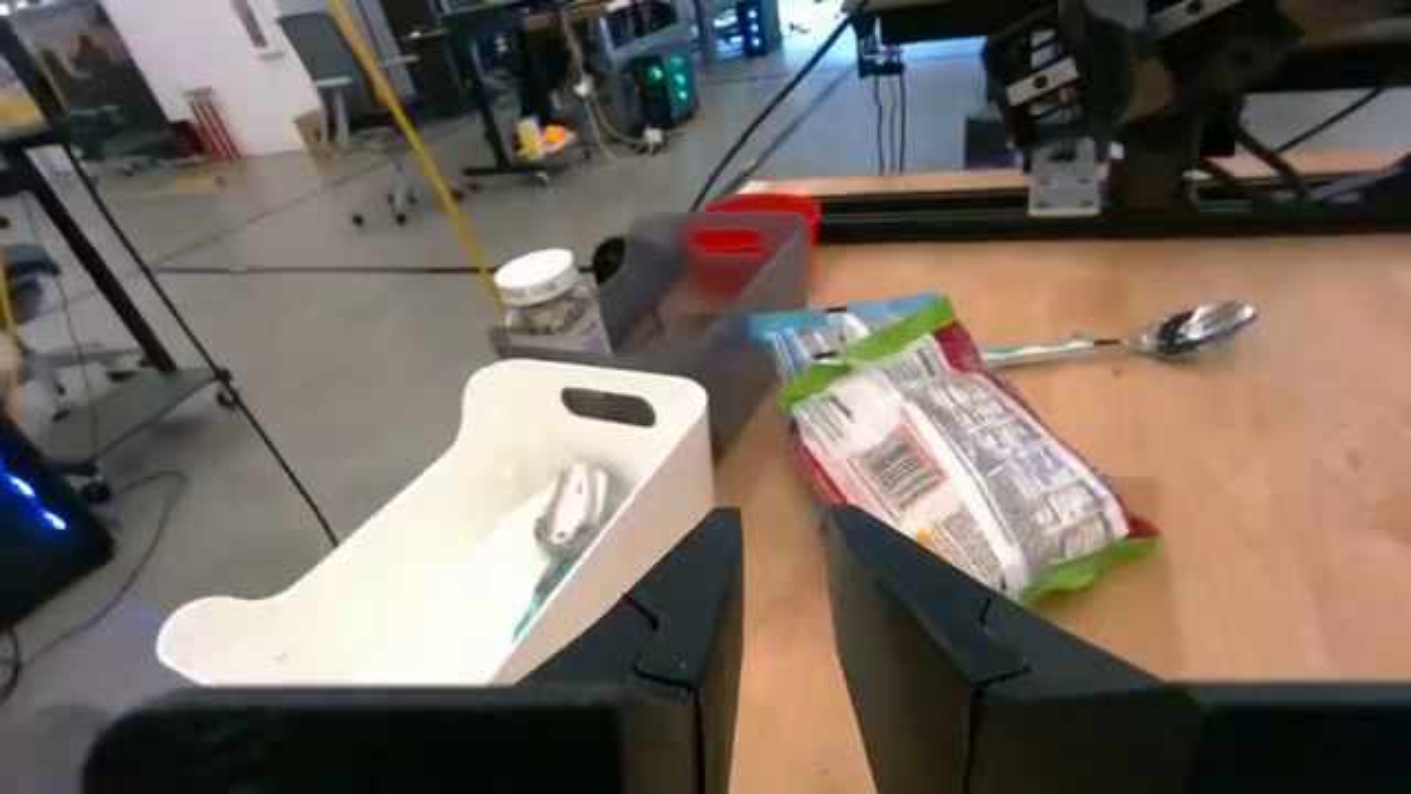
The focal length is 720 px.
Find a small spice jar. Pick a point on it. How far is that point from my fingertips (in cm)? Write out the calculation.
Where the fingertips would meet: at (777, 529), depth ~ 11.0 cm
Small spice jar: at (545, 294), depth ~ 38.5 cm
Forward = object depth - fingertip depth = 38.5 - 11.0 = 27.5 cm
Right of the fingertips ~ -9.9 cm
Down from the fingertips ~ -7.8 cm
Total distance = sqrt(forward**2 + right**2 + down**2) = sqrt(27.5**2 + (-9.9)**2 + (-7.8)**2) = 30.3 cm
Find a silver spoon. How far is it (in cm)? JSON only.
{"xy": [1202, 327], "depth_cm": 39.8}
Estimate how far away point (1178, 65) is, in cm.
31.0
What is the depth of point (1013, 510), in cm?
27.5
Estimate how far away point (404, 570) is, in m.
0.34
